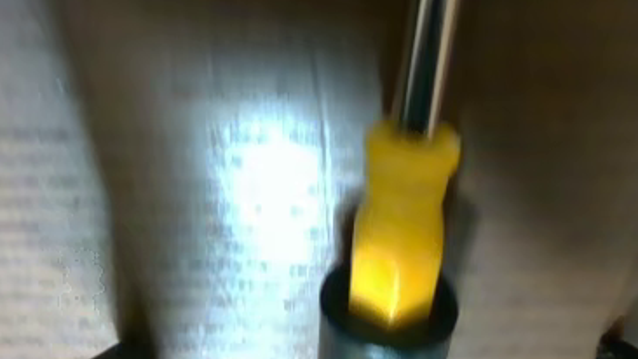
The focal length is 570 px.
In this image, the depth of the spot at pixel <462, 135> is roughly 6.9 cm.
Measured from the camera, the spot at pixel <454, 257> is 8.0 cm away.
The distance between the lens and the spot at pixel <624, 344> is 8.6 cm.
The spot at pixel <499, 220> lies at roughly 7.6 cm from the camera.
The spot at pixel <462, 135> and the spot at pixel <454, 257> sit about 2.0 cm from each other.
The camera is separated from the spot at pixel <539, 323> by 8.7 cm.
